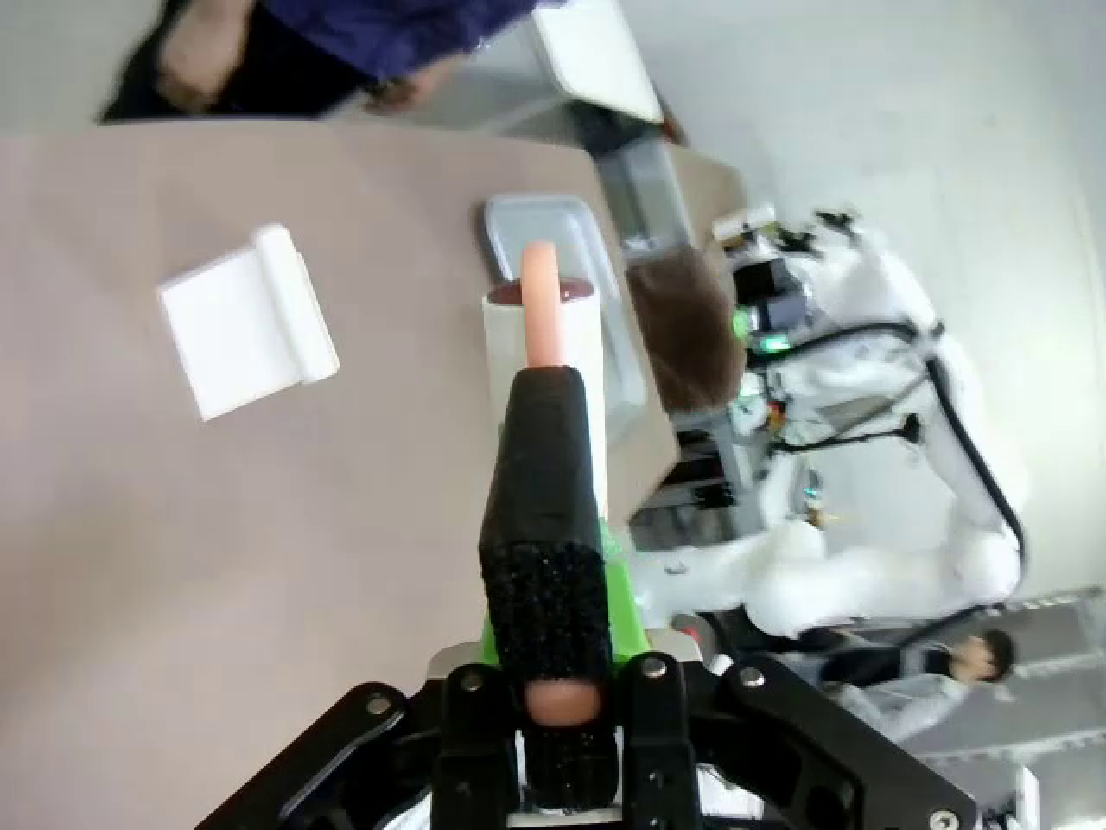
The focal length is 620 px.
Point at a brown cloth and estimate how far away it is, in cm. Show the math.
Location: (681, 303)
Edge pixels: (668, 253), (712, 407)
Apparent size = sqrt((712 - 668)**2 + (407 - 253)**2) = 160 px
Actual size ~ 15.9 cm
Depth = focal length * actual size / apparent size = 620 * 15.9 / 160 = 61.6 cm
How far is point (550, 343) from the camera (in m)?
0.19
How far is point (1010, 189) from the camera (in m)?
2.89
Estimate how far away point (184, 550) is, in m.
0.38
